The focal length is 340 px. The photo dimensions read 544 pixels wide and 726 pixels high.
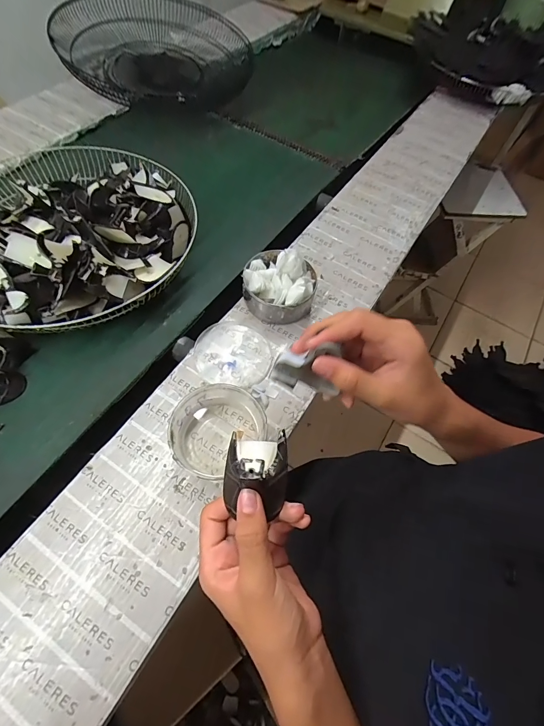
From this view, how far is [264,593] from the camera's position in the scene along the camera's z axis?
227 mm

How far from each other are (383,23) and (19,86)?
1.611 metres

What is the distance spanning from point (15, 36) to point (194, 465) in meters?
1.888

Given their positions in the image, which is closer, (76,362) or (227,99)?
(76,362)

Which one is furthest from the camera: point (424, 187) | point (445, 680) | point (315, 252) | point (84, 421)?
point (424, 187)

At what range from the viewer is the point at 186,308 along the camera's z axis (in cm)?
59.5

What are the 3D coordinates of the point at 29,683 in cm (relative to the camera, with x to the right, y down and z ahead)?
(-24.0, 31.7, 33.8)

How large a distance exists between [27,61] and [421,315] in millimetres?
2059

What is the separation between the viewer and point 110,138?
0.894 meters

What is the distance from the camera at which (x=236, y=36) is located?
1.042 metres

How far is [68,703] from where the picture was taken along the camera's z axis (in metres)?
0.334

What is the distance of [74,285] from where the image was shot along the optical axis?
492mm

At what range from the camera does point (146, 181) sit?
60.8 centimetres

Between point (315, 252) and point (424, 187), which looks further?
point (424, 187)

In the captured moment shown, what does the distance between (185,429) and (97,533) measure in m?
0.153

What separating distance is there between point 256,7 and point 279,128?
2.432 feet

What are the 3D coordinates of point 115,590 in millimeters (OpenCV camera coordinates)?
(-174, 252, 379)

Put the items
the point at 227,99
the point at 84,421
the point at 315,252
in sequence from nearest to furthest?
the point at 84,421 → the point at 315,252 → the point at 227,99

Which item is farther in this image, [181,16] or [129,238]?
[181,16]

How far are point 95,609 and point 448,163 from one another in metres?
1.122

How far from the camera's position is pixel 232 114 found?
1.012m

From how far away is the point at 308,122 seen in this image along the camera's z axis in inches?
41.01

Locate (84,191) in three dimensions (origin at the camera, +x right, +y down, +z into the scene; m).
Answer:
(-0.345, -0.316, 0.627)
